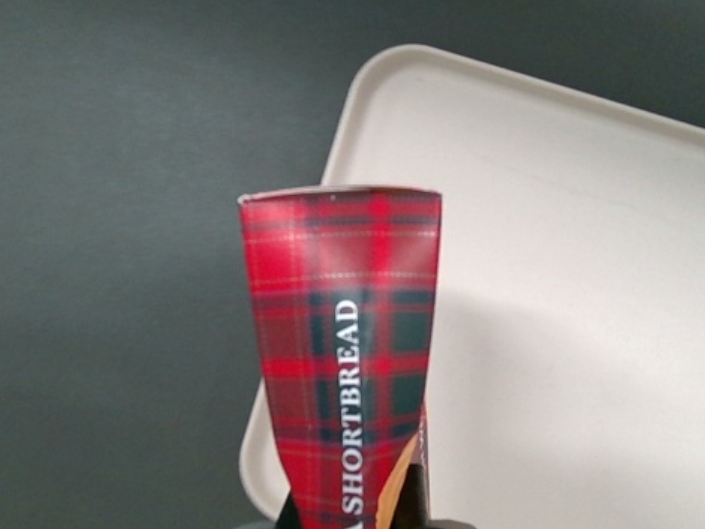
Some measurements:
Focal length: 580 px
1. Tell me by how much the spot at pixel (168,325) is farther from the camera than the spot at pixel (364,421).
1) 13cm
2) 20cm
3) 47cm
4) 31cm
2) 20cm
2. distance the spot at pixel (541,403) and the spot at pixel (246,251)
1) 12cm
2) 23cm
2) 23cm
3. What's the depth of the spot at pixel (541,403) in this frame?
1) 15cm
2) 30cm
2) 30cm
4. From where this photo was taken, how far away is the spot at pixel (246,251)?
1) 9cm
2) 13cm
2) 13cm
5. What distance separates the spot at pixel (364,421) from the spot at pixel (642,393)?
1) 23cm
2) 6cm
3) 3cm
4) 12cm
1) 23cm
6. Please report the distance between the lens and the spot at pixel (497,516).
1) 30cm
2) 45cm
1) 30cm
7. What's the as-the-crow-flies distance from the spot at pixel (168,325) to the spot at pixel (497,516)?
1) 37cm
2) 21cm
2) 21cm
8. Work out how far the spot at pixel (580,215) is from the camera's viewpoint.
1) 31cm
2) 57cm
1) 31cm
